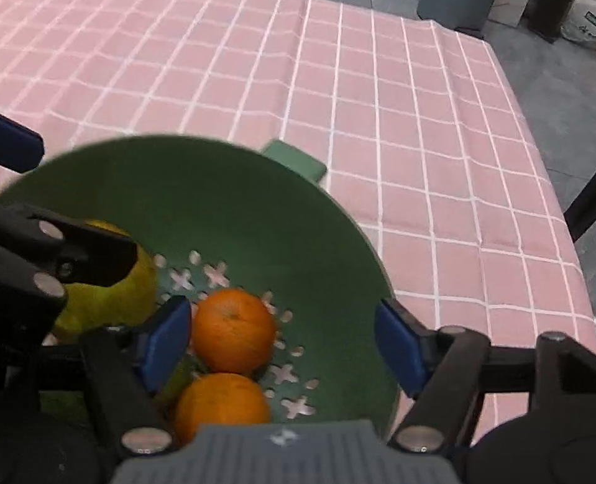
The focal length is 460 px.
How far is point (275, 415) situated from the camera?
8.52 inches

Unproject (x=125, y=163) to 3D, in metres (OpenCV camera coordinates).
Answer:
(-0.082, -0.037, 0.210)

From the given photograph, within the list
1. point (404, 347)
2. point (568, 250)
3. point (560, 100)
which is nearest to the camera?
point (404, 347)

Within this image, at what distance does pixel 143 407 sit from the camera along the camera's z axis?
6.6cm

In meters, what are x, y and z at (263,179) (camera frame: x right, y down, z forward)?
(-0.016, -0.029, 0.217)

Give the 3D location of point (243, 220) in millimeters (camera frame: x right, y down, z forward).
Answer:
(-27, -11, 233)

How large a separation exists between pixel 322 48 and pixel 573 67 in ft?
4.827

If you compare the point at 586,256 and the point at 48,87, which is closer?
the point at 48,87

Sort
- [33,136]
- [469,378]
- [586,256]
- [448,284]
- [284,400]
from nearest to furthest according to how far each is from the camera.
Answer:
[469,378] → [33,136] → [284,400] → [448,284] → [586,256]

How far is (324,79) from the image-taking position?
388mm

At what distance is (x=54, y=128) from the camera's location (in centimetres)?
30.5

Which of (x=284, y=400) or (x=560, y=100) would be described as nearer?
(x=284, y=400)

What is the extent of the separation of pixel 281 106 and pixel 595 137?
1.226 meters

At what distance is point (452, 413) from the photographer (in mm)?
67

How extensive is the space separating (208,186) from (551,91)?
140.4 centimetres

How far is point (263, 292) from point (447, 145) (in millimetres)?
209

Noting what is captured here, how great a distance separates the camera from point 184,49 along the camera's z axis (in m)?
0.387

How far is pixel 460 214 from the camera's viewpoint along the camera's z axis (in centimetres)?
31.7

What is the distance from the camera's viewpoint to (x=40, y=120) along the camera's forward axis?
0.308m

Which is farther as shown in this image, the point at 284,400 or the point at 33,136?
the point at 284,400

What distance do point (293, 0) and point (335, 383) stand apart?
0.429m

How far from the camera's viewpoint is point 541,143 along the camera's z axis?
3.534 feet

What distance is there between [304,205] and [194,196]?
0.058m
